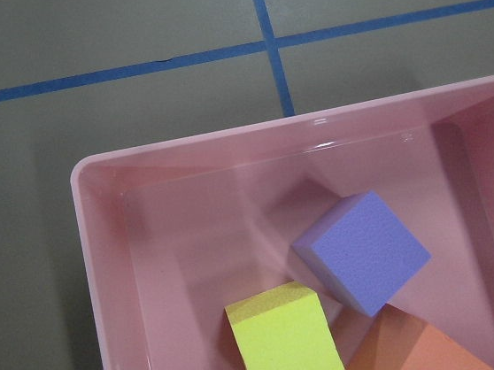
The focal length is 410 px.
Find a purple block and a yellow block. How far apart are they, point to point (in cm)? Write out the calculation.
Purple block: at (359, 250), depth ~ 28.4 cm
Yellow block: at (281, 330), depth ~ 27.0 cm
Gap in the image plane ~ 7.5 cm
Depth gap = 28.4 - 27.0 = 1.4 cm
Straight-line distance = sqrt(gap in the image plane**2 + depth gap**2) = sqrt(7.5**2 + 1.4**2) = 7.6 cm
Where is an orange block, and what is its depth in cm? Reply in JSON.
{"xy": [401, 341], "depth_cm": 28.8}
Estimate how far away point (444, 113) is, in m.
0.33
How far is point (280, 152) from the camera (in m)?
0.34
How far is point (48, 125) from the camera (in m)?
0.34
